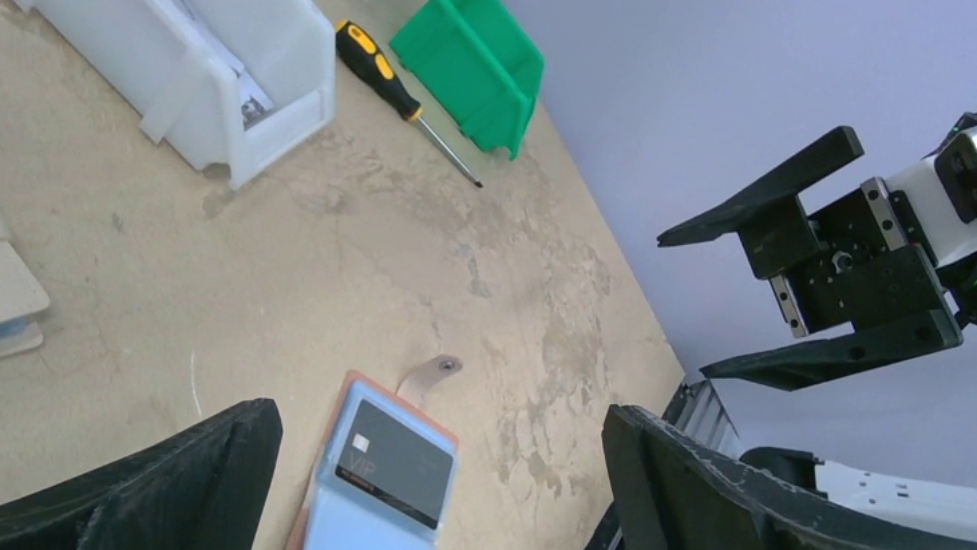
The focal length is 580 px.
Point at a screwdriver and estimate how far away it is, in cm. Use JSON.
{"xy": [356, 48], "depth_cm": 49.8}
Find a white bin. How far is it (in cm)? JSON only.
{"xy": [184, 48], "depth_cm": 30.0}
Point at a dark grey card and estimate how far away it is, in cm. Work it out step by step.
Position in the image: (392, 463)
Endpoints: (378, 499), (415, 434)
Apparent span = √((415 - 378)² + (499 - 434)²) = 75 px
Actual span ≈ 5.1 cm
Depth = focal length · actual span / apparent span = 580 · 5.1 / 75 = 39.4 cm
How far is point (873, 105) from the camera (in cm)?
65.3
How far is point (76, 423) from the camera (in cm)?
26.5
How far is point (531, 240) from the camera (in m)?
0.64
